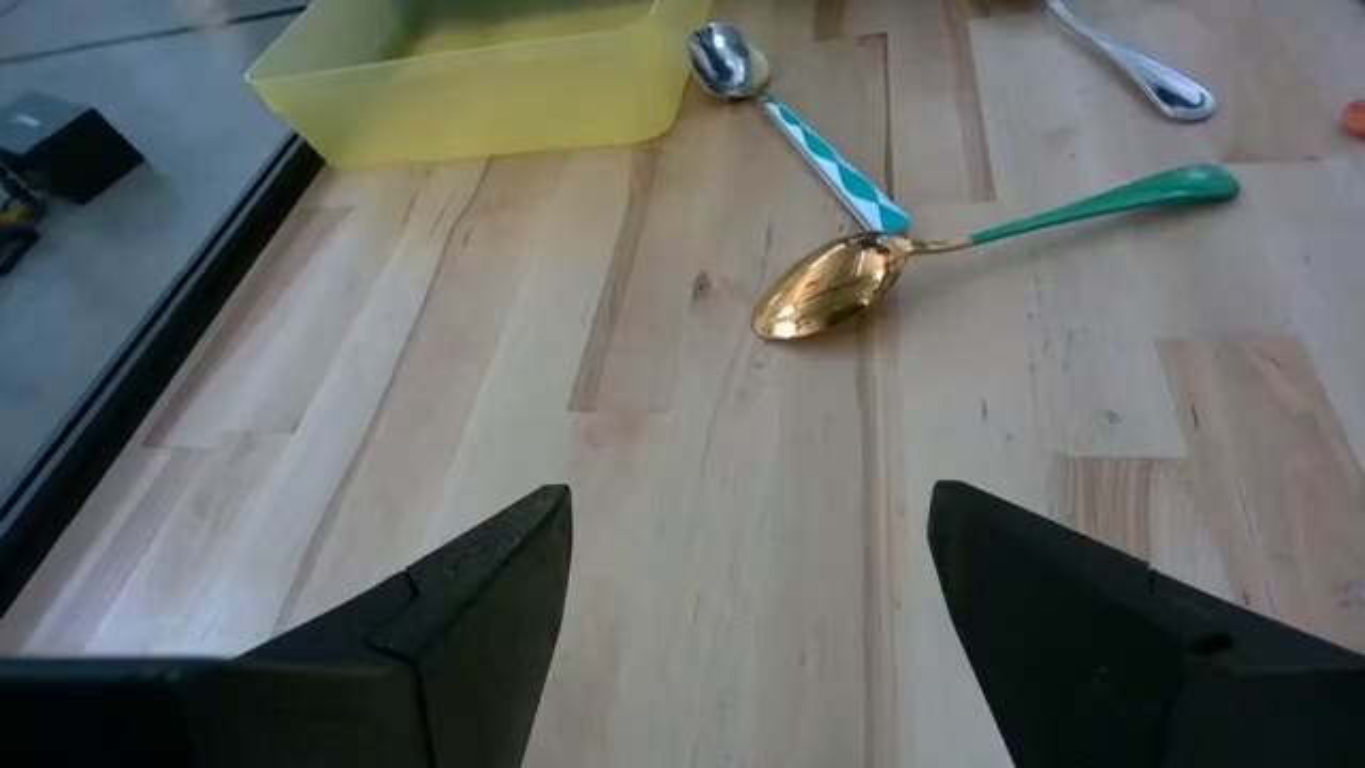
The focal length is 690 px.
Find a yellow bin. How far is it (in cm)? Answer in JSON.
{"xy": [406, 82], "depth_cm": 37.2}
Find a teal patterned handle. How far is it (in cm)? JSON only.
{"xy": [864, 199], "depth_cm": 30.1}
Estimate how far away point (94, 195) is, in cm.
240.3
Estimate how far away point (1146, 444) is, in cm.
22.1
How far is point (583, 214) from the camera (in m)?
0.36
